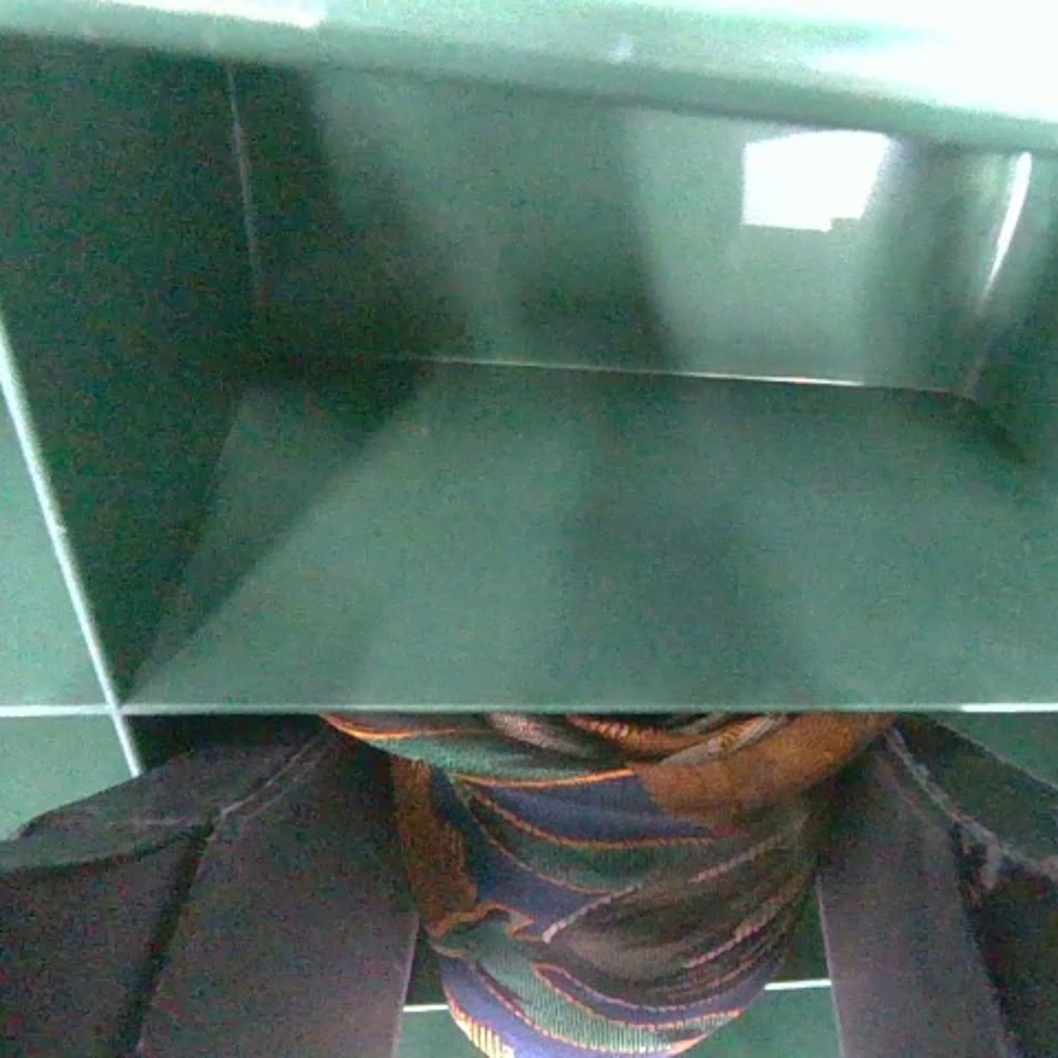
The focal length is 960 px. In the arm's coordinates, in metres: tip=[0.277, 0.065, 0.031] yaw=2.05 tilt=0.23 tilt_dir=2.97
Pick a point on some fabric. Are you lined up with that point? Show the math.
Fabric: pixel (613, 836)
Spot straight below the gripper: (625, 649)
Error right in the picture ≈ -0.005 m
Error up in the picture ≈ 0.018 m (measured in the arm's xy plane; from this camera angle, the point appears below the landing spot)
Picture right, in the arm's axes = (cos(yaw), sin(yaw)) = (cos(2.05), sin(2.05)) = (-0.461, 0.887)
Picture up, in the arm's axes = (-sin(yaw), cos(yaw)) = (-0.887, -0.461)
Move = error right · picture right + error up · picture up = -0.005 · (-0.461, 0.887) + 0.018 · (-0.887, -0.461) = (-0.014, -0.013) m
Target = tip + move = (0.277, 0.065) + (-0.014, -0.013) = (0.263, 0.052) m
Length of the move = √((-0.014)² + (-0.013)²) = 0.019 m
Lined up (within 0.02 m)? 0.019 < 0.02, so yes
